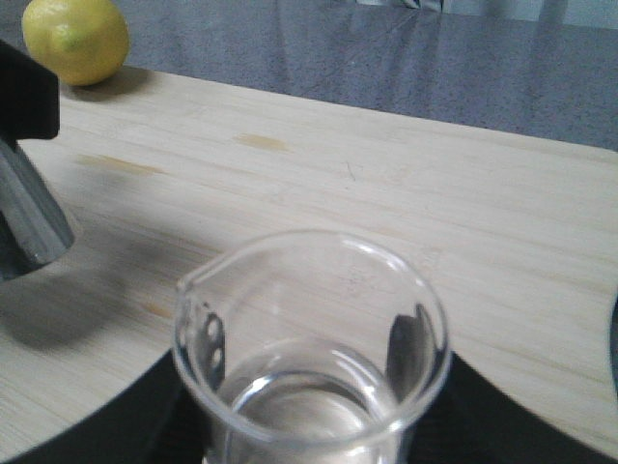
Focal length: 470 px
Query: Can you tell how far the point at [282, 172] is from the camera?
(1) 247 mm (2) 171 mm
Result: (1)
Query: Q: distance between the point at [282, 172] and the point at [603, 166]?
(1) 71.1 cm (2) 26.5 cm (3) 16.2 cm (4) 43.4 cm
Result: (3)
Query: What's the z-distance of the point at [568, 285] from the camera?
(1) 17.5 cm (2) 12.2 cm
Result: (1)
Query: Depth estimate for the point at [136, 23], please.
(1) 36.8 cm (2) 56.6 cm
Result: (2)
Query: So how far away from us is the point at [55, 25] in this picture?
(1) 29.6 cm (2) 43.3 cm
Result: (1)
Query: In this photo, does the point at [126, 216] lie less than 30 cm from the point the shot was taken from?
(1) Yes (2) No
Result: (1)
